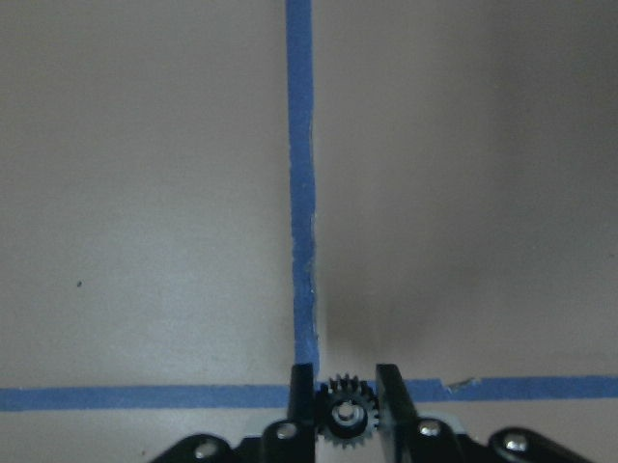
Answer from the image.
> Looking at this photo, what's the depth of the small gear? Give it in inches. No need to be exact.
6 in from the camera.
